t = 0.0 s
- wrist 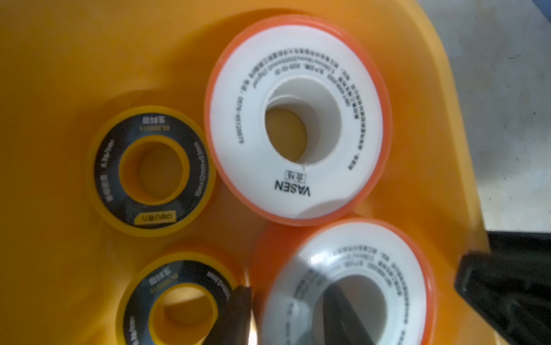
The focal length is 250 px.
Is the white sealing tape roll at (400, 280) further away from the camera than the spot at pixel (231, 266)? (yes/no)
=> no
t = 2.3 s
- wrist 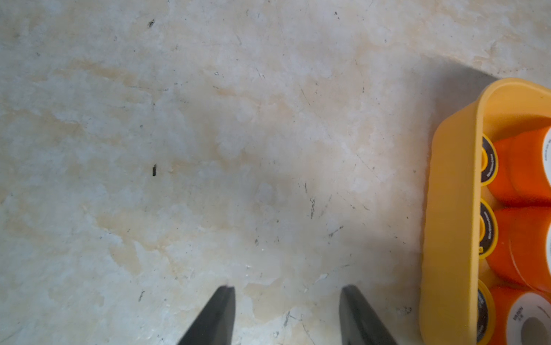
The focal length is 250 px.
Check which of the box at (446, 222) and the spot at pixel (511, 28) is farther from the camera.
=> the spot at pixel (511, 28)
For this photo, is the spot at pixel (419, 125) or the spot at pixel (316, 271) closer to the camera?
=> the spot at pixel (316, 271)
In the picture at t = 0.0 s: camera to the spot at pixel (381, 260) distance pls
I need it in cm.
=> 9.0 cm
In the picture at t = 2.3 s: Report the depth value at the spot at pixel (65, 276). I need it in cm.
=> 19.2 cm
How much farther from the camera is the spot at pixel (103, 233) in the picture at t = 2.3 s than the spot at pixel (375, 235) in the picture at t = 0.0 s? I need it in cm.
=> 10.9 cm
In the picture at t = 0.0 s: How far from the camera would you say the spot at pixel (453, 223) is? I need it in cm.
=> 8.8 cm
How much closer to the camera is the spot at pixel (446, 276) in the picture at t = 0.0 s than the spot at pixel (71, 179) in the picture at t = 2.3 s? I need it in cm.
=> 10.6 cm
